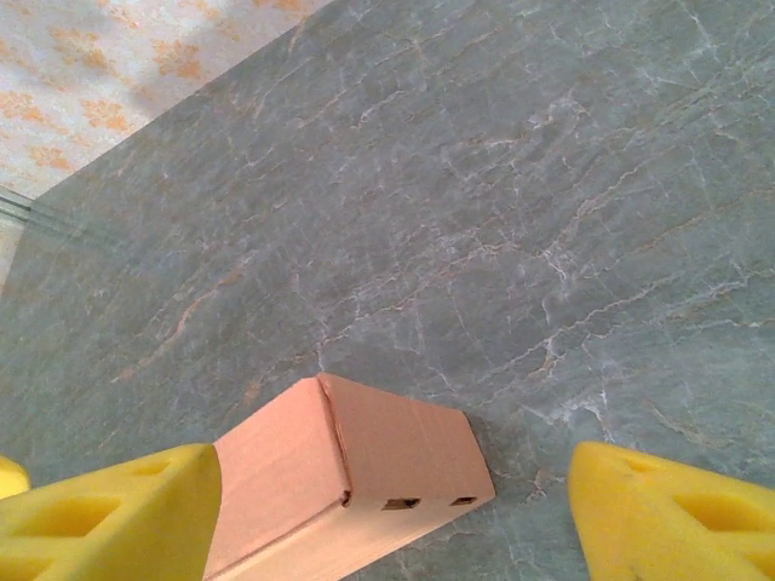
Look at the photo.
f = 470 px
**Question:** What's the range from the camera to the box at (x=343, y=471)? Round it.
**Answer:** 13 cm.

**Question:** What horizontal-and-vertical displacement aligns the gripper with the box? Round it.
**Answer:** 1 cm to the left, then 3 cm down.

